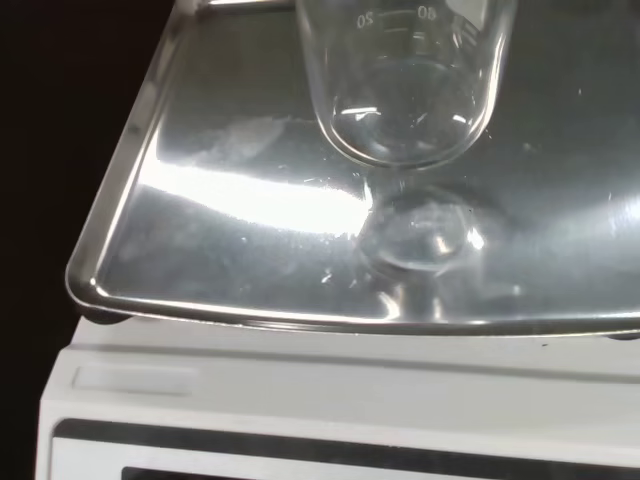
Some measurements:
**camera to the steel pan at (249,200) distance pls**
20.6 centimetres

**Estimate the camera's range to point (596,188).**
18.5 centimetres

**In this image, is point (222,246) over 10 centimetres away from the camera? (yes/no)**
yes

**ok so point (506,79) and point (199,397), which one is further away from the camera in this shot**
point (506,79)

